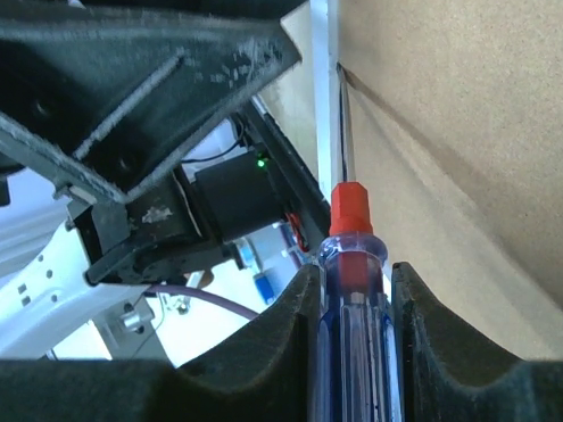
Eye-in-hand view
**Hey, which is nearer the camera, the surface at (180, 1) or the surface at (334, 287)? Answer in a sentence.**
I'd say the surface at (334, 287).

**Depth comparison between the surface at (319, 413) and the surface at (436, 134): which is farther? Answer in a sentence.**
The surface at (436, 134), it's more distant.

**Please report the distance between the lens and the surface at (47, 155). Answer in inches. Roughly is fine. Answer in a sentence.**
I'd say 7 in.

**1 in — is the surface at (242, 371) closer than that to the camera?**
No.

**How far is the surface at (381, 323) from me, looking through this camera in inches? Roughly is fine. Answer in a sentence.**
I'd say 5 in.

